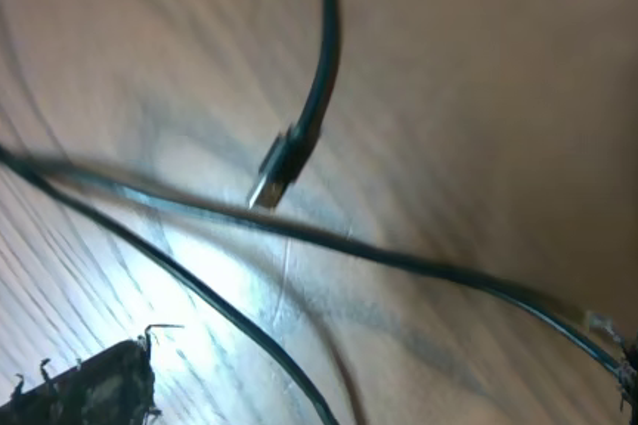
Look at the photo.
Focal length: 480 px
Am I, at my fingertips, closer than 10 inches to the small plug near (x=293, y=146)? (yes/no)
Yes
